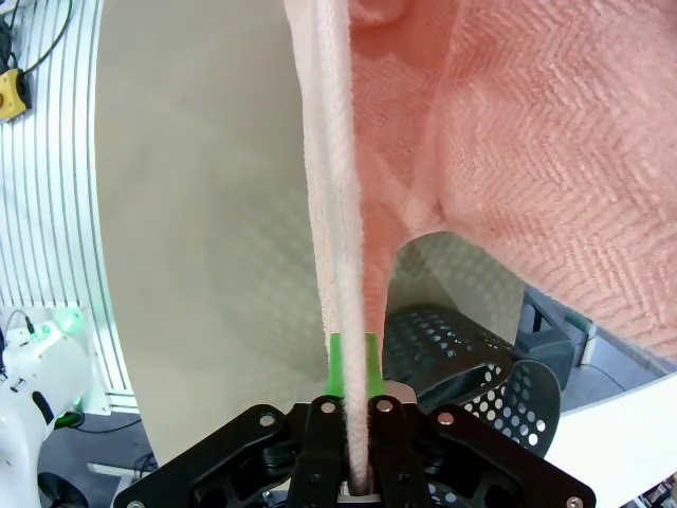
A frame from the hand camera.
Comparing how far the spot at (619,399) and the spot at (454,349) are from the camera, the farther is the spot at (619,399).
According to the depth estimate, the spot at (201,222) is 45 centimeters from the camera.
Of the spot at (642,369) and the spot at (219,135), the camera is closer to the spot at (219,135).
